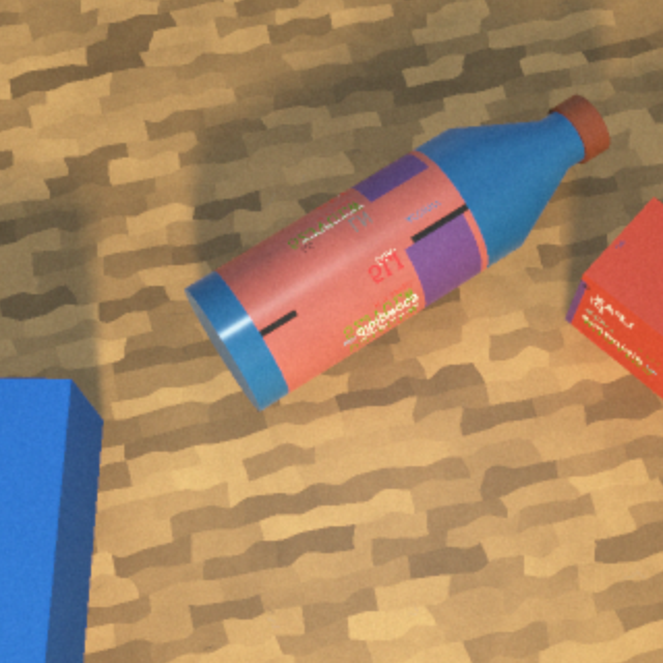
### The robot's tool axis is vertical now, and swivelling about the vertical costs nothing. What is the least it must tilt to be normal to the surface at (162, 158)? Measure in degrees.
0 deg

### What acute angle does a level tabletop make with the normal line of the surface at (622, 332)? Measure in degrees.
0 deg

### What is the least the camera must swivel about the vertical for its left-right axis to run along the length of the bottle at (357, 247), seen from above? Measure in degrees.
33 deg

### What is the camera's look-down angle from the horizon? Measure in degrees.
71 deg

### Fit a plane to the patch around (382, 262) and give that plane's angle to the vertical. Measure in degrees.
64 deg

